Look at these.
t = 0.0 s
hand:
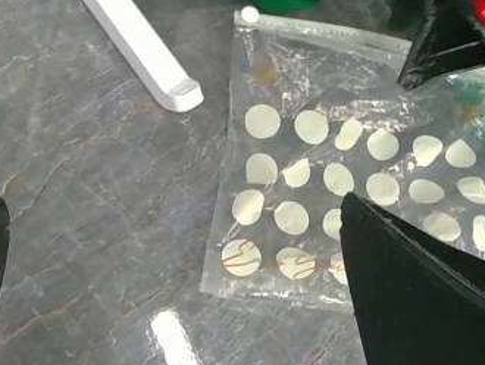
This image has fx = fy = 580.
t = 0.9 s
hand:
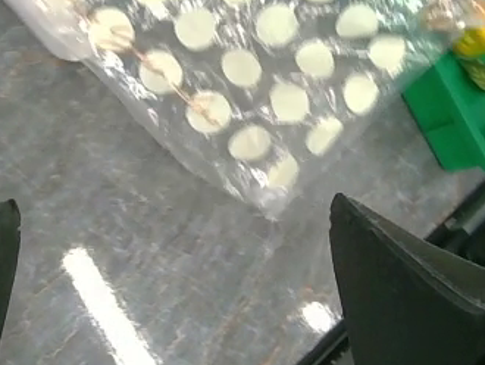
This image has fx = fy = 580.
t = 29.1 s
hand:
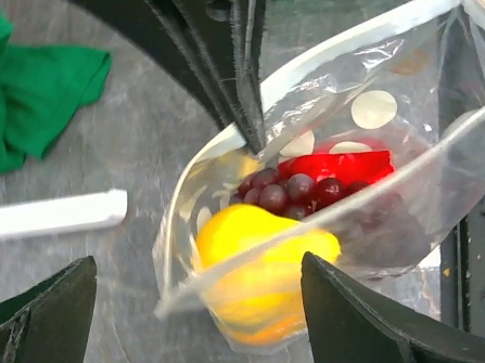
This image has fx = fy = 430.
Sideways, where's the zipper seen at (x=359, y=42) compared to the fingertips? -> 7.7 cm right
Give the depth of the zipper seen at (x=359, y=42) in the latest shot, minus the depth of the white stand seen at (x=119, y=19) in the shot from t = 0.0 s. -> -28.5 cm
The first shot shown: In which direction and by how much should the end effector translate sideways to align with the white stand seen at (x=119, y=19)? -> 4.8 cm left
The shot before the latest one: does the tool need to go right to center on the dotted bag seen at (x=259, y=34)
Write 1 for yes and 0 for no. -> 1
